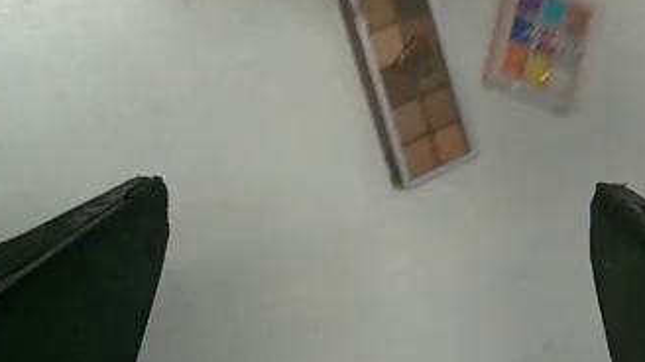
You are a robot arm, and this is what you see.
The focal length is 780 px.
Gripper shoves the multicolour palette at <537, 58> sideways, camera view: which way does it go, left or right? Right
Which of left or right would make the claim 'the multicolour palette at <537, 58> isn't on the gripper's ___' the truth, judging by the camera view? Left
